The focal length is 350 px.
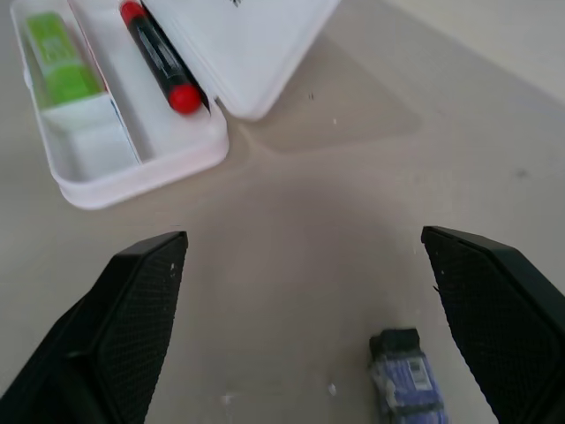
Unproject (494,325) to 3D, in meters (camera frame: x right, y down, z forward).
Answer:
(0.044, 0.023, 0.069)

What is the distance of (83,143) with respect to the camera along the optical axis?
0.198 m

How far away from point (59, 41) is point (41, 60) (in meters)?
0.018

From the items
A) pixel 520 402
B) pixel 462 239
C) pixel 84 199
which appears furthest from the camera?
pixel 84 199

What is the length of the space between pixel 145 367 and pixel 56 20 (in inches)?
10.36

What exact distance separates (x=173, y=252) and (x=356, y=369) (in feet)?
0.270

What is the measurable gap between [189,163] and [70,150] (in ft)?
0.241

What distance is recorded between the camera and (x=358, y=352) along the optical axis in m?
0.131

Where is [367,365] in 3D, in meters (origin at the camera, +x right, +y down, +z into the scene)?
(0.034, 0.058, 0.129)

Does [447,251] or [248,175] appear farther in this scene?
[248,175]

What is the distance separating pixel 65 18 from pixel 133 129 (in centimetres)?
12.5

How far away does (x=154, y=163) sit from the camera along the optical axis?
0.573 ft

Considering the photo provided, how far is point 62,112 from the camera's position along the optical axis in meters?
0.194

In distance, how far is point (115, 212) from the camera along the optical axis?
172mm

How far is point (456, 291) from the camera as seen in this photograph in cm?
8.4

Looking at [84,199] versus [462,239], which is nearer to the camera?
[462,239]

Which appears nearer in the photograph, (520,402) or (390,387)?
(520,402)

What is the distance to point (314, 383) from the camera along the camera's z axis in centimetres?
12.4

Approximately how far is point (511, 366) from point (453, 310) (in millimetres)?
22

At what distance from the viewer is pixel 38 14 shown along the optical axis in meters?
0.241

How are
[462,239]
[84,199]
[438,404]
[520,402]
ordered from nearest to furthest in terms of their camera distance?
1. [520,402]
2. [462,239]
3. [438,404]
4. [84,199]

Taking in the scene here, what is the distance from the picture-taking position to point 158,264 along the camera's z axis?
0.266ft

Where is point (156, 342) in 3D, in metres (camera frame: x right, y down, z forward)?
(-0.026, 0.029, 0.076)
